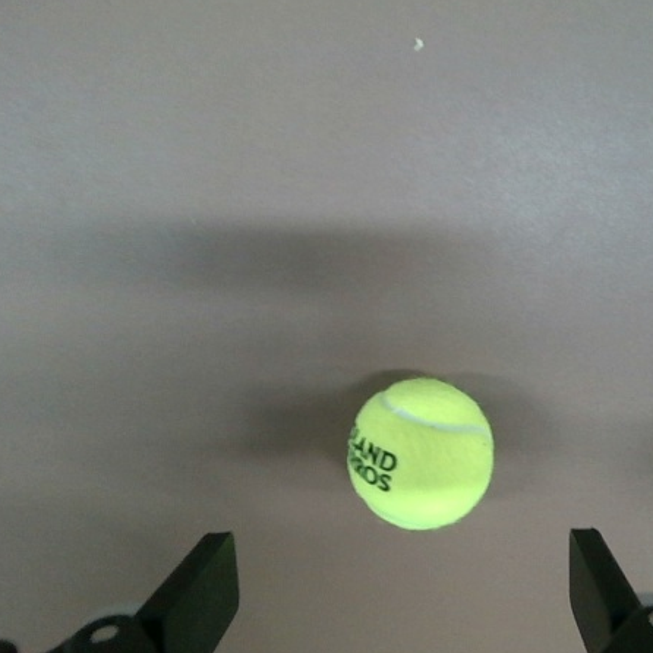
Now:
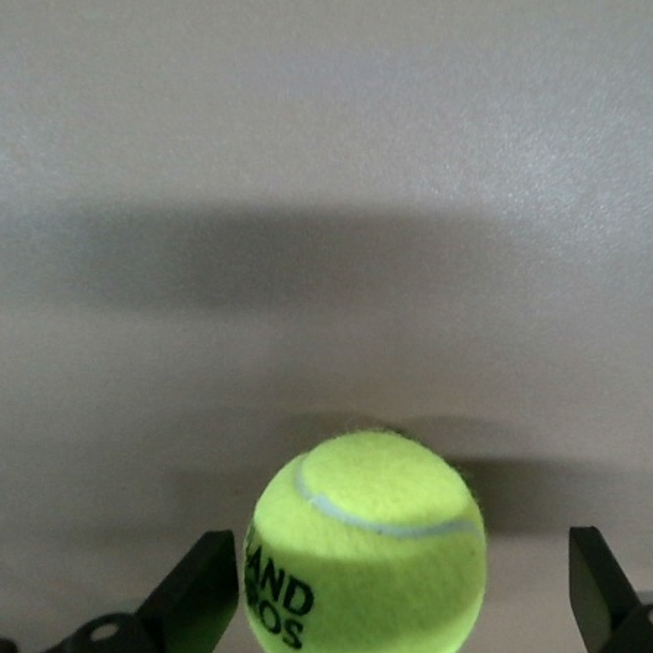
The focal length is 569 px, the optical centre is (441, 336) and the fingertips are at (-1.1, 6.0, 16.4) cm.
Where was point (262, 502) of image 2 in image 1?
[362, 414]
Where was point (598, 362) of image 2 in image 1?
[565, 339]
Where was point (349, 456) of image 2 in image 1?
[413, 388]
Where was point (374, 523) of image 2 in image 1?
[430, 422]
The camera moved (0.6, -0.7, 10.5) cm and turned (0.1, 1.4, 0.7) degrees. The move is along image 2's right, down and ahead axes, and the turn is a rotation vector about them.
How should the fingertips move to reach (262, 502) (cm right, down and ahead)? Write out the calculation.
Match in image 1: (362, 414)
Lens distortion: small
Without the rotation = (362, 414) rotated by (-0.1, -1.4, -0.7) degrees = (349, 416)
Parallax in x = 349 - 262 = 87 px
Pixels from centre = 349 - 441 = -92 px
Depth = (focal length * move right - pixels from centre * move ahead) / parallax = (569 * 0.6 - (-92) * 10.5) / 87 = (341.4 - (-966)) / 87 = 1307.4 / 87 = 15.0 cm
Right of the camera = (x - centre x) * depth / focal length = (262 - 441) * 15.0 / 569 = -4.7 cm
Down from the camera = (y - centre y) * depth / focal length = (502 - 336) * 15.0 / 569 = 4.4 cm
From the fingertips = (right, down, depth) - fingertips = (-4.7, 4.4, 15.0) - (-1.1, 6.0, 16.4) = (-3.6, -1.6, -1.4) cm
Would the fingertips close on that exact spot? maybe
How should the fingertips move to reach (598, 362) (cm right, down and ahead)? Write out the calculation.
Match in image 1: (565, 339)
Lens distortion: small
Without the rotation = (565, 339) rotated by (-0.1, -1.4, -0.7) degrees = (551, 339)
Parallax in x = 551 - 598 = -47 px
Pixels from centre = 551 - 441 = 110 px
Depth = (focal length * move right - pixels from centre * move ahead) / parallax = (569 * 0.6 - 110 * 10.5) / (-47) = (341.4 - 1155) / (-47) = -813.6 / (-47) = 17.3 cm
Right of the camera = (x - centre x) * depth / focal length = (598 - 441) * 17.3 / 569 = 4.8 cm
Down from the camera = (y - centre y) * depth / focal length = (362 - 336) * 17.3 / 569 = 0.8 cm
From the fingertips = (right, down, depth) - fingertips = (4.8, 0.8, 17.3) - (-1.1, 6.0, 16.4) = (5.9, -5.2, 0.9) cm
Would the fingertips close on that exact spot? no
